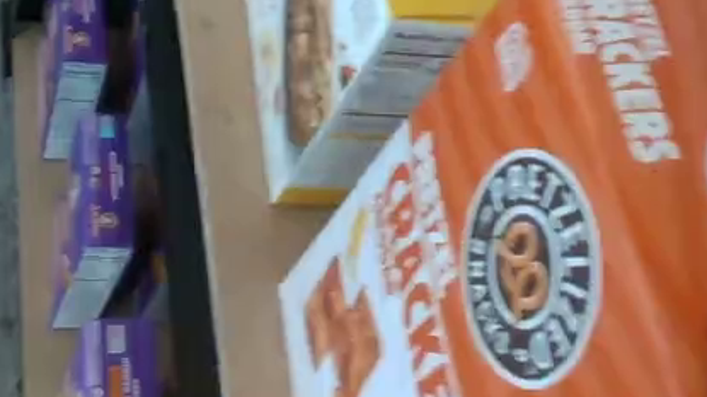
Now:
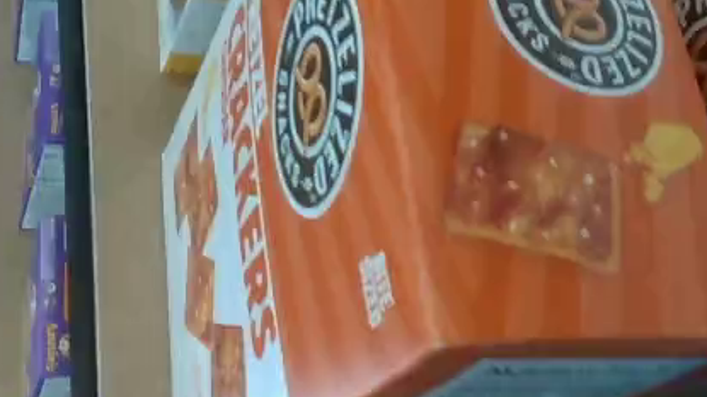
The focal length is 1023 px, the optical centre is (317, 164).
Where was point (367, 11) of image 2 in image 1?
[600, 203]
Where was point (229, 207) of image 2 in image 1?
[398, 358]
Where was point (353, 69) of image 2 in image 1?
[584, 255]
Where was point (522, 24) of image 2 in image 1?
out of view
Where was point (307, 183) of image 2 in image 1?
[521, 354]
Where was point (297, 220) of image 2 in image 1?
[507, 388]
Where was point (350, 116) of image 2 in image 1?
[583, 300]
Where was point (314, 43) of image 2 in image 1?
[524, 221]
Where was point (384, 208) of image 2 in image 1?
[640, 396]
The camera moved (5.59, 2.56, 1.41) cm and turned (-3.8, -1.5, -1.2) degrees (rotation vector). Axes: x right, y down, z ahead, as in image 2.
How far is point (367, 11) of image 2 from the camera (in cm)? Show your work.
In image 1: (600, 203)
Lens distortion: small
Without the rotation = (600, 203) rotated by (3.8, 1.5, 1.2) degrees = (629, 141)
Disparity in x = 629 - 367 = 262 px
Pixels from centre = 629 - 317 = 312 px
Depth = (focal length * move right - pixels from centre * move ahead) / disparity = (1023 * 5.59 - 312 * 1.41) / 262 = (5718.57 - 439.92) / 262 = 5278.65 / 262 = 20.1 cm
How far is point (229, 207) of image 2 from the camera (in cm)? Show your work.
In image 1: (398, 358)
Lens distortion: small
Without the rotation = (398, 358) rotated by (3.8, 1.5, 1.2) degrees = (421, 291)
Disparity in x = 421 - 229 = 192 px
Pixels from centre = 421 - 317 = 104 px
Depth = (focal length * move right - pixels from centre * move ahead) / disparity = (1023 * 5.59 - 104 * 1.41) / 192 = (5718.57 - 146.64) / 192 = 5571.93 / 192 = 29.0 cm
